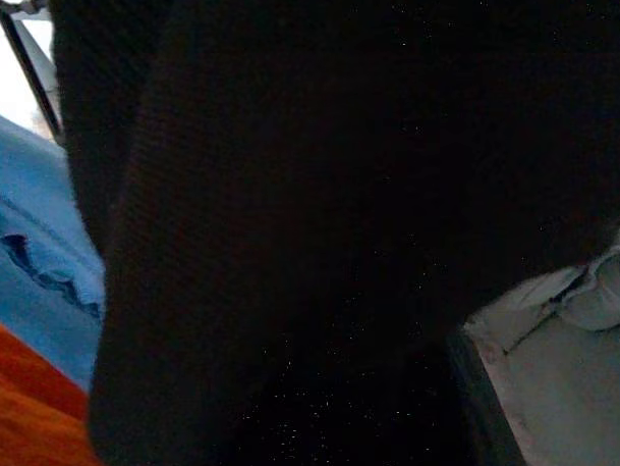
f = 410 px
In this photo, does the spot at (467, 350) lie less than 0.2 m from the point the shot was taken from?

yep

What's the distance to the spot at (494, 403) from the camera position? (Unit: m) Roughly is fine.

Maybe 0.06 m.

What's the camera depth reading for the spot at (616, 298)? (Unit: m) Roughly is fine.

Roughly 0.34 m.

